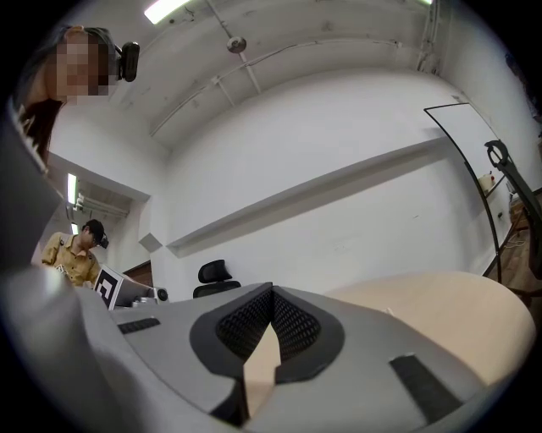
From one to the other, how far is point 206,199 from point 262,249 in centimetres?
68.4

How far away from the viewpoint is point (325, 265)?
0.813 meters

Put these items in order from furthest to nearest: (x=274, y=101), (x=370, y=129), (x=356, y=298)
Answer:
(x=274, y=101) → (x=370, y=129) → (x=356, y=298)

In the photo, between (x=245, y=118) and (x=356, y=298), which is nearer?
(x=356, y=298)

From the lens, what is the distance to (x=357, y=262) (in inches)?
29.45

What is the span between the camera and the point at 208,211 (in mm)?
1039

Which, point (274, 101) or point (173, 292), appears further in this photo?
point (274, 101)

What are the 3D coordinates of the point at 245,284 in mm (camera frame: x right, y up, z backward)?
(-212, -546, -949)

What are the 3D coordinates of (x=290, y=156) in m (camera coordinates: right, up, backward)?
(0.142, 0.468, -0.917)

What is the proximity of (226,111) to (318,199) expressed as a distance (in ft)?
5.659

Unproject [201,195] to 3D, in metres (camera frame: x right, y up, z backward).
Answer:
(-0.658, 0.202, -1.115)

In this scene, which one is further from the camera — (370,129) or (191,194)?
(191,194)

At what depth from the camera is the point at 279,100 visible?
3.773 ft

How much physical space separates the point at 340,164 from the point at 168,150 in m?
2.444

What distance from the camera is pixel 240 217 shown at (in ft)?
3.503

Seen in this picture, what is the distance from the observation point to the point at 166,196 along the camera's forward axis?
1.358 metres

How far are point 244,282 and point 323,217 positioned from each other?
0.803 m

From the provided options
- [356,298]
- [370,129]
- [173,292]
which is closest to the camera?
[356,298]

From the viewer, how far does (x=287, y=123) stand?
3.336ft

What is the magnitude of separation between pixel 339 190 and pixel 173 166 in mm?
2079

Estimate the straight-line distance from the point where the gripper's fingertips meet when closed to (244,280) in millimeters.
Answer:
993

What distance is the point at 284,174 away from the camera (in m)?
0.892

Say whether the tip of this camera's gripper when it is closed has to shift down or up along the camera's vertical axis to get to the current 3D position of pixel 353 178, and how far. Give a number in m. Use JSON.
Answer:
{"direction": "up", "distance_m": 0.359}

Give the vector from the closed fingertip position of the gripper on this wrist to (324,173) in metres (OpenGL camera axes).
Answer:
(0.364, 0.343, -0.689)

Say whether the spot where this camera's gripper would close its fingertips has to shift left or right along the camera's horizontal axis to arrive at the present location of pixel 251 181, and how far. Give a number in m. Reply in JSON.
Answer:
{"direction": "left", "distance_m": 0.152}

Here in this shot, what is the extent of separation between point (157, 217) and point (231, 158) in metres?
1.075

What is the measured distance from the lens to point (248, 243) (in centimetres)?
102.0
